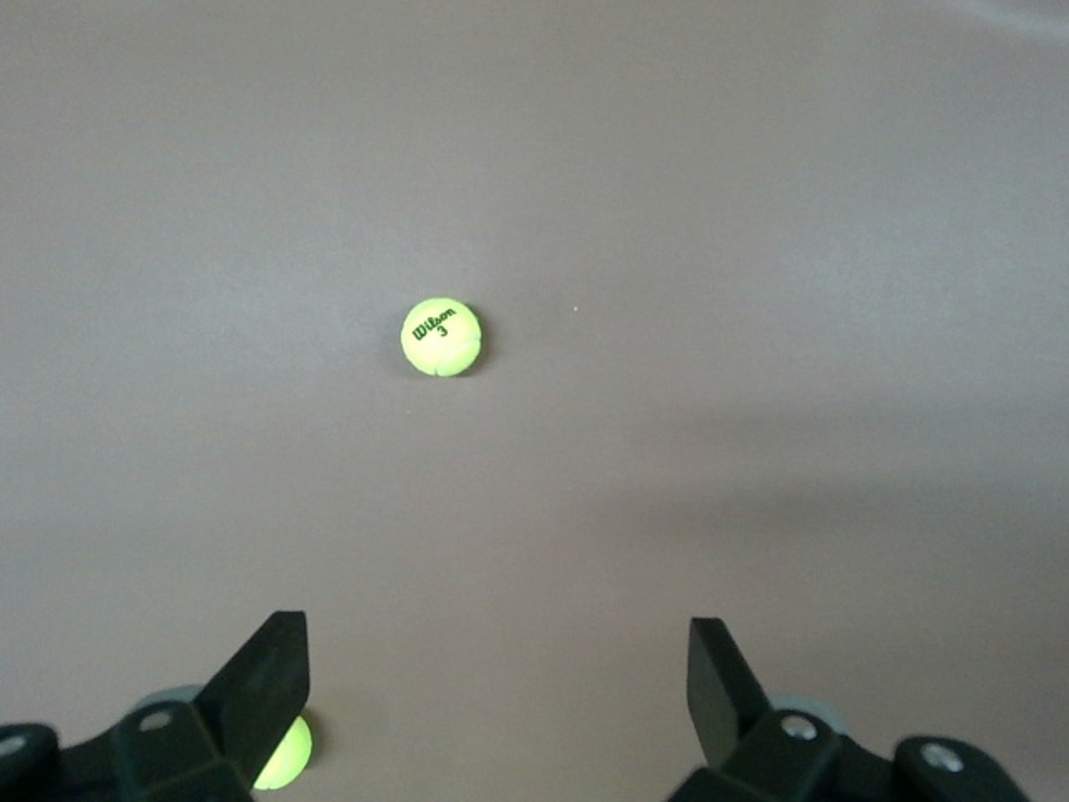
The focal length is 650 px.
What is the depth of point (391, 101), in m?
0.58
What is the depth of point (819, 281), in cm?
59.4
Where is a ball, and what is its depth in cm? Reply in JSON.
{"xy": [440, 335], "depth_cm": 54.3}
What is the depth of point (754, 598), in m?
0.62
